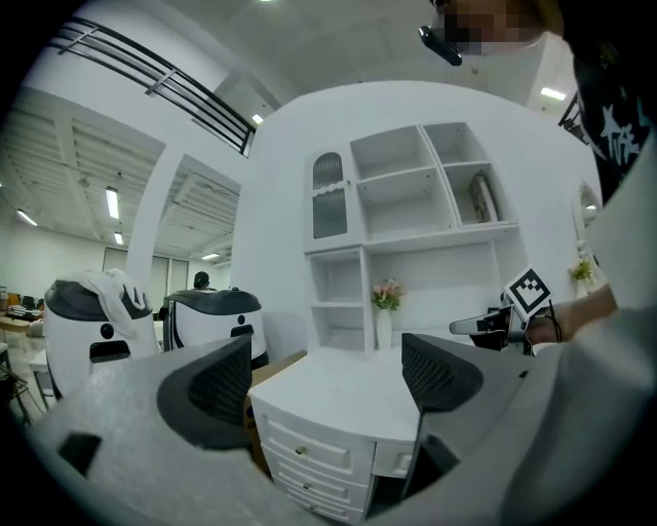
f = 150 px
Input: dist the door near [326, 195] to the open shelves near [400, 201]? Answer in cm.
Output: They're about 44.7 centimeters apart.
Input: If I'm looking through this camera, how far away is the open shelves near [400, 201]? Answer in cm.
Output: The depth is 84.0 centimeters.
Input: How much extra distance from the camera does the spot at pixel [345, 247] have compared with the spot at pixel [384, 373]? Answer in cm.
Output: Close to 21.6 centimeters.
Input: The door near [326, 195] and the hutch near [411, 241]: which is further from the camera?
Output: The door lies farther out.
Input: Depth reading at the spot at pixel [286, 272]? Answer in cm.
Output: About 110.9 centimeters.
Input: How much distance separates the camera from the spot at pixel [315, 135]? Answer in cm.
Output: Close to 123.9 centimeters.
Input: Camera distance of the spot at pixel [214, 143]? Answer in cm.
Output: It's about 125.7 centimeters away.
